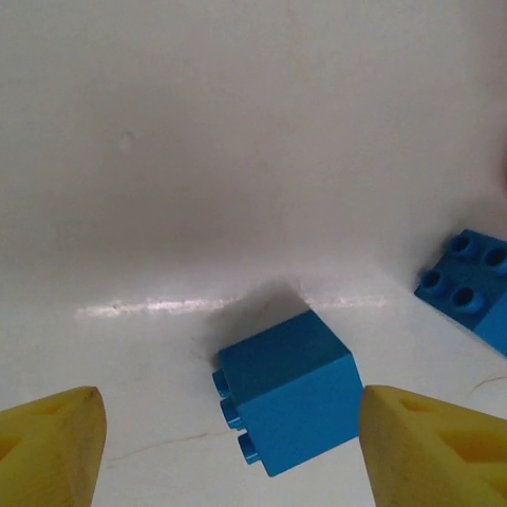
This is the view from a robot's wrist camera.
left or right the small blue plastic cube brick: Right.
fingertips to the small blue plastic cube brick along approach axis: 0.024 metres.
